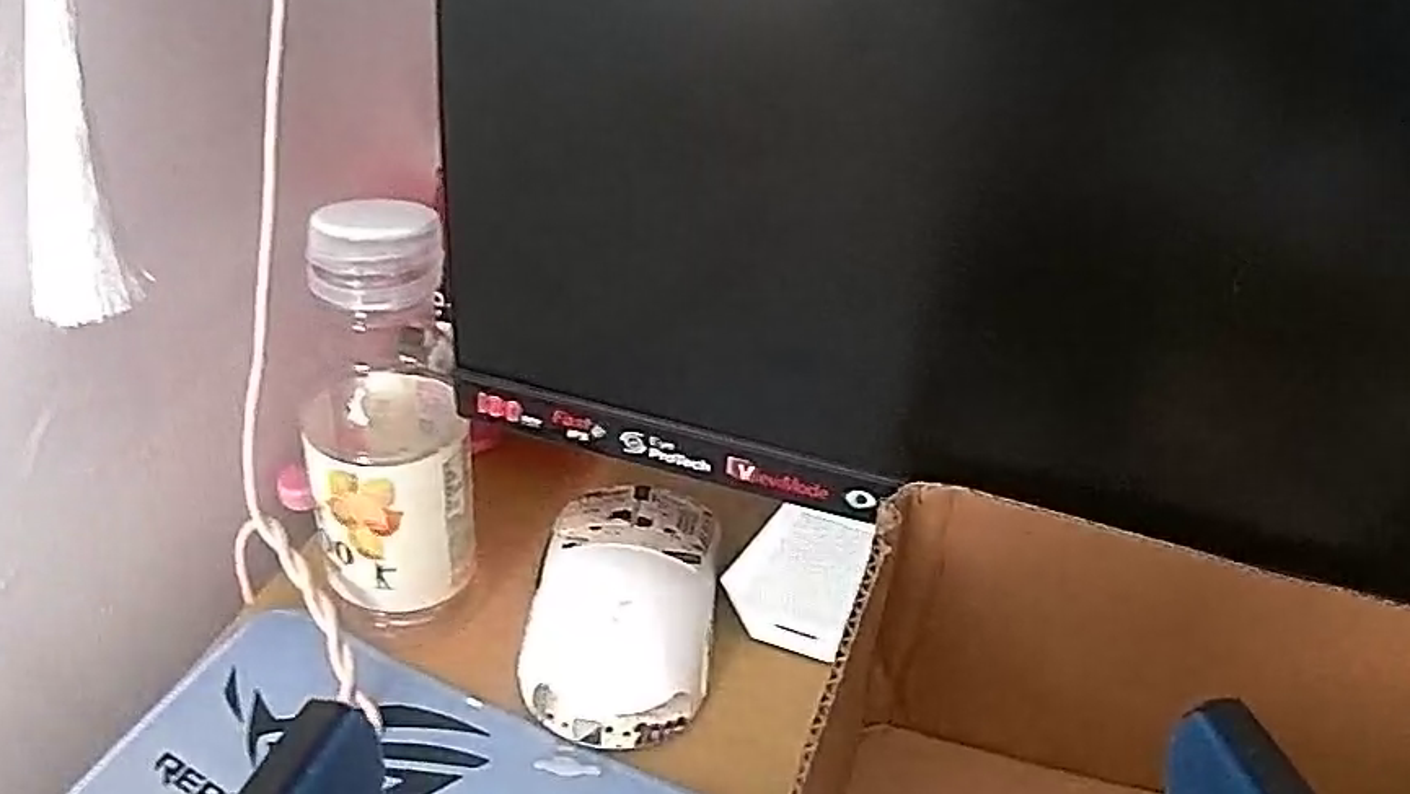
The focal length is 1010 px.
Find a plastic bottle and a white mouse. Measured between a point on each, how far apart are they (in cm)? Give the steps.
Plastic bottle: at (387, 462), depth ≈ 29.3 cm
White mouse: at (613, 654), depth ≈ 31.1 cm
Difference in the image plane ≈ 9.1 cm
Depth difference = 31.1 - 29.3 = 1.8 cm
Total distance = sqrt(difference in the image plane^2 + depth difference^2) = sqrt(9.1^2 + 1.8^2) = 9.3 cm
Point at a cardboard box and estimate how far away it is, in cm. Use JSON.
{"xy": [1021, 669], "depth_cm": 28.9}
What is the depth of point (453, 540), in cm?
32.5
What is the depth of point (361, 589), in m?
0.317
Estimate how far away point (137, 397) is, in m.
0.294
